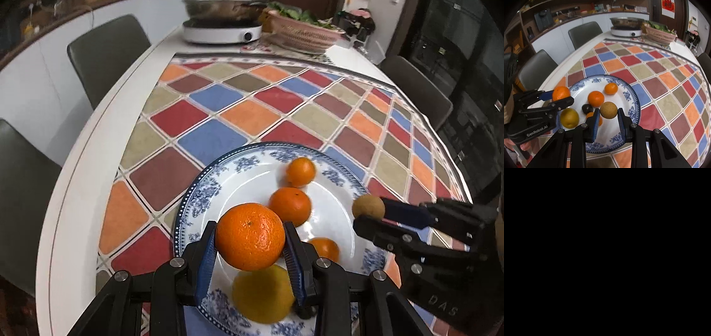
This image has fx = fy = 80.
What's the range from the camera to the yellow pear at (569,120) (cm)?
I'd say 14.5 cm.
What's the range from the camera to the dark small fruit at (587,108) (cm)?
I'd say 17.4 cm.
What's the range from the camera to the spot at (676,79) (cm)?
I'd say 21.5 cm.
What's the range from the camera to the small brown round fruit at (608,110) (cm)?
I'd say 11.2 cm.
What's the range from the camera to the spot at (669,57) (cm)?
I'd say 29.6 cm.
What's the range from the camera to the spot at (658,74) (cm)?
I'd say 23.9 cm.
Estimate the distance between the camera and the spot at (605,90). In cm, please.
20.3 cm or so.
What distance separates the spot at (648,104) from the camera (cm)?
Its depth is about 18.6 cm.
